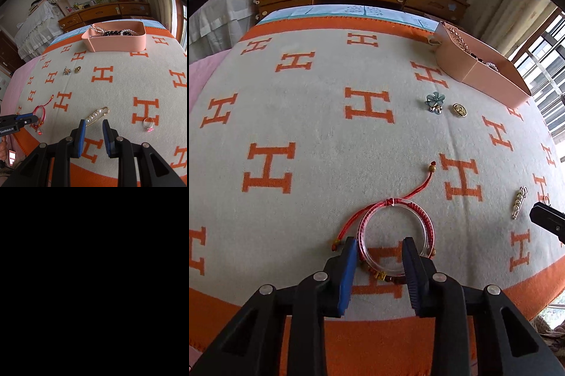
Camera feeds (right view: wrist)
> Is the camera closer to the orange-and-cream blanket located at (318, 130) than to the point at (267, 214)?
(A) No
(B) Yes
A
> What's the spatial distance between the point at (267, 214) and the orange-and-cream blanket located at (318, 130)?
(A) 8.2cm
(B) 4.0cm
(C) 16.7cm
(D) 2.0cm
A
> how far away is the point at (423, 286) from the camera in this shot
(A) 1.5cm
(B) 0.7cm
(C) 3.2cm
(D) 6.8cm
D
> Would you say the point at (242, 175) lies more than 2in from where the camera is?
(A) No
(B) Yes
B
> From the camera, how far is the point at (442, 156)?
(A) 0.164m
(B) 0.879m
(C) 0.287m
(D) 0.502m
A
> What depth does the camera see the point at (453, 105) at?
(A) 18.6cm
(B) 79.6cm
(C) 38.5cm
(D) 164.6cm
A
